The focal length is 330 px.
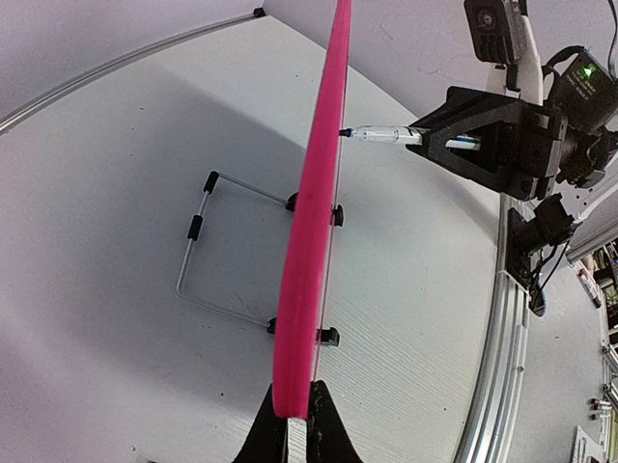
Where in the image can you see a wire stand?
(195,228)

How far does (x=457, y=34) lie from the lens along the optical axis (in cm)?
54.7

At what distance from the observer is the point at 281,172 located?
1.419 feet

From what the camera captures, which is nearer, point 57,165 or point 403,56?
point 57,165

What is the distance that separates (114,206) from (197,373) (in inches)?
7.59

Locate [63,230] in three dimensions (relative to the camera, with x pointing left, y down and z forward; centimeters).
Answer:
(24.4, 0.5, 27.7)

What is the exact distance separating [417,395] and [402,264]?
0.582 ft

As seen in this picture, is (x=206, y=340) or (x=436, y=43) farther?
(x=436, y=43)

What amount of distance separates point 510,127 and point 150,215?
1.113 feet

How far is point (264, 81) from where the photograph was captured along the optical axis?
1.721 ft

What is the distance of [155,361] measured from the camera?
0.850ft

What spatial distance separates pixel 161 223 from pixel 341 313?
22.1 centimetres

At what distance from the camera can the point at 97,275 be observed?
0.895ft

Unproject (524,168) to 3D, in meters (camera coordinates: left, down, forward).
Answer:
(-0.153, -0.039, 0.187)

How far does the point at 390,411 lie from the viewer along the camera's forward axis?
320 mm

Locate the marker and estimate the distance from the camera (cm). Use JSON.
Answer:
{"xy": [386, 135], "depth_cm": 16.5}

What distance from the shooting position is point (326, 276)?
1.219 ft

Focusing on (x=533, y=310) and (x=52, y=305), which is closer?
(x=52, y=305)

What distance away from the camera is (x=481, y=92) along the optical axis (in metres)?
0.194
